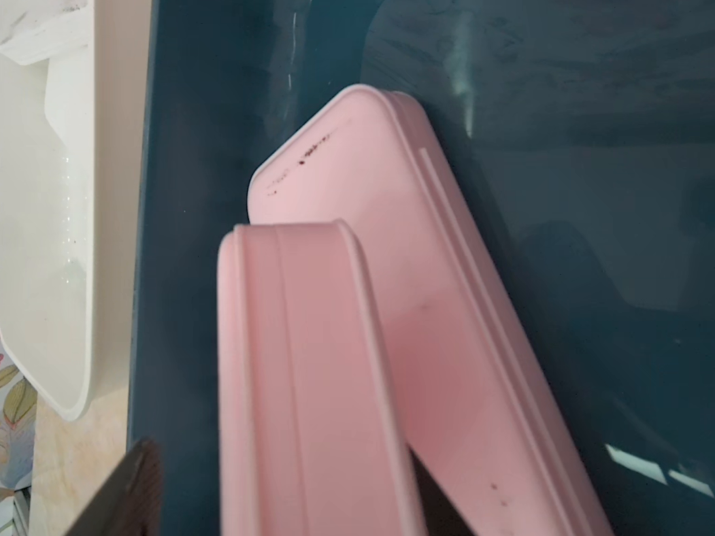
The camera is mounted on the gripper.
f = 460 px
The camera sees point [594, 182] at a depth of 0.15 metres.
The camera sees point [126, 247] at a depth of 0.25 metres.
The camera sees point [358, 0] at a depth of 0.19 metres.
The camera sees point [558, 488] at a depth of 0.13 metres.
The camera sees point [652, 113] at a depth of 0.14 metres.
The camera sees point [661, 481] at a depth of 0.15 metres.
